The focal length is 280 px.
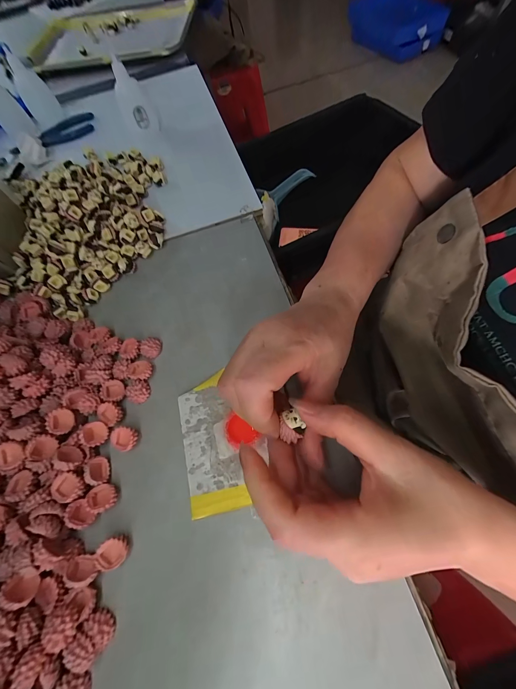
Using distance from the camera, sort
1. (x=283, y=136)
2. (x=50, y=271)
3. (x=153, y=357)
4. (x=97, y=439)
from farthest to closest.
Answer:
(x=283, y=136) → (x=50, y=271) → (x=153, y=357) → (x=97, y=439)

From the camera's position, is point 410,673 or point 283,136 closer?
point 410,673

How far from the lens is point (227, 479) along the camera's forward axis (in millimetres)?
206

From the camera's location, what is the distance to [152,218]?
1.015ft

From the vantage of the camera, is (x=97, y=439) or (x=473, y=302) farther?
(x=97, y=439)

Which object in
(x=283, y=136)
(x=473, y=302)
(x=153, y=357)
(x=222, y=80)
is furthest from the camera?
(x=222, y=80)

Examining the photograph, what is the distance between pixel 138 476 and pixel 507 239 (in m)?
0.306

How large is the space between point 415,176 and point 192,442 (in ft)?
1.060

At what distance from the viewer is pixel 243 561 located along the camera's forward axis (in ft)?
0.620

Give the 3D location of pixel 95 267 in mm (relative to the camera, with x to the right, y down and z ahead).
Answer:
(-174, -83, 297)

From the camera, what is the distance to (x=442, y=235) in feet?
0.658

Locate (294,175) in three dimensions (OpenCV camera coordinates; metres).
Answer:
(0.086, -0.404, 0.663)

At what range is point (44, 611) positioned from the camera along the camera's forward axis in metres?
0.179

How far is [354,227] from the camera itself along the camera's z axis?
276 mm

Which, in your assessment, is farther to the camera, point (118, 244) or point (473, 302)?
point (118, 244)

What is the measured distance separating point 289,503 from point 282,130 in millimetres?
864

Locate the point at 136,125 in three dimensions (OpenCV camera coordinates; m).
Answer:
(-0.169, -0.305, 0.386)

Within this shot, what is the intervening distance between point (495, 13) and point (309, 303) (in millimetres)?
2579

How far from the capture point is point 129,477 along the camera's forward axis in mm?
217

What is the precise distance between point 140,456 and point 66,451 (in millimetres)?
54

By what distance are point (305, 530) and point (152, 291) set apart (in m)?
0.252

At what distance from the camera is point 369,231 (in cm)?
26.7

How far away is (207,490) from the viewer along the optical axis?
20.4cm
